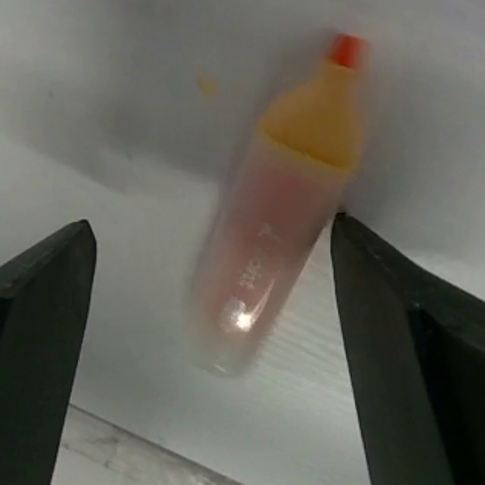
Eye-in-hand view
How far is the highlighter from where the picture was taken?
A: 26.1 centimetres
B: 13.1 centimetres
B
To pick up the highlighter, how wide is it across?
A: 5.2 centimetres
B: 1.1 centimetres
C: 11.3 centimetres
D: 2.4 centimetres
D
